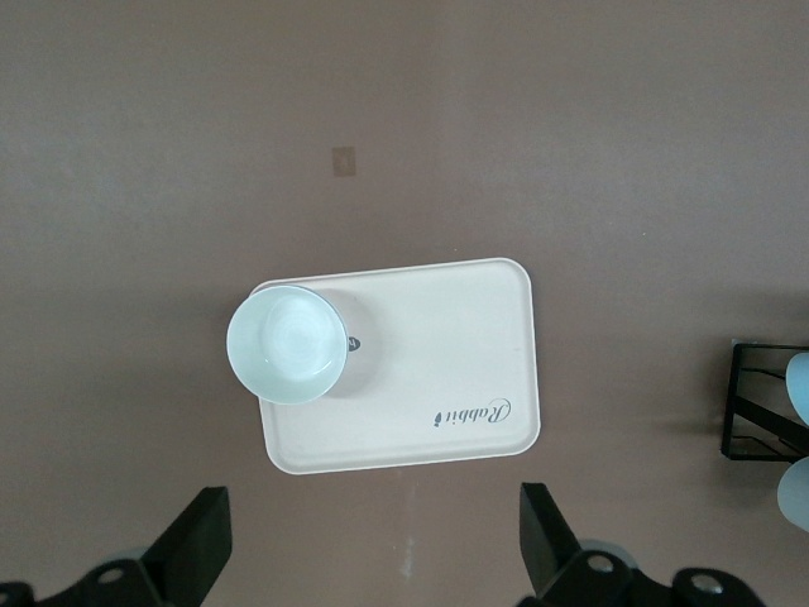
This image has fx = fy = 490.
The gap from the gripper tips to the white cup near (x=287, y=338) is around 38 cm.
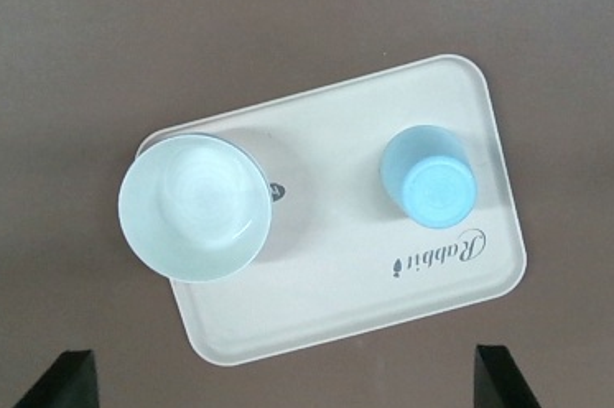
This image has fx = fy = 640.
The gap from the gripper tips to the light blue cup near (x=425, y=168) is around 31 cm.
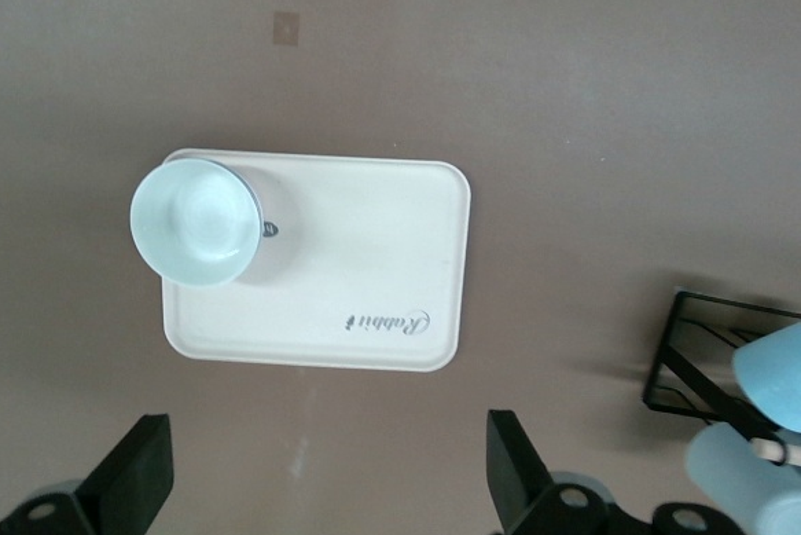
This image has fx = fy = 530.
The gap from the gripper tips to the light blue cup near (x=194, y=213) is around 39 cm.
